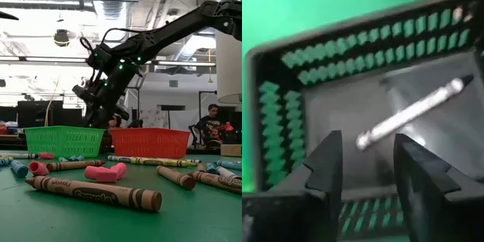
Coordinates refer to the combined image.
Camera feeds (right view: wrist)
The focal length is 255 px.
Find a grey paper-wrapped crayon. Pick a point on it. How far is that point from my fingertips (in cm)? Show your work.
Where the fingertips would meet: pixel (369, 145), depth ≈ 10.9 cm
Grey paper-wrapped crayon: pixel (410, 113), depth ≈ 16.5 cm
Ahead = object depth − fingertip depth = 16.5 − 10.9 = 5.6 cm
Right of the fingertips ≈ 3.2 cm
Down from the fingertips ≈ -1.1 cm
Straight-line distance = √(ahead² + right² + down²) = √(5.6² + 3.2² + (-1.1)²) = 6.5 cm
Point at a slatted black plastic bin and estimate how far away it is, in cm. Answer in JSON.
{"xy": [280, 108], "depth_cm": 16.8}
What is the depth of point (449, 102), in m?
0.170
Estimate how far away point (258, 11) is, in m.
0.233
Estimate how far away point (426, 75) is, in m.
0.178
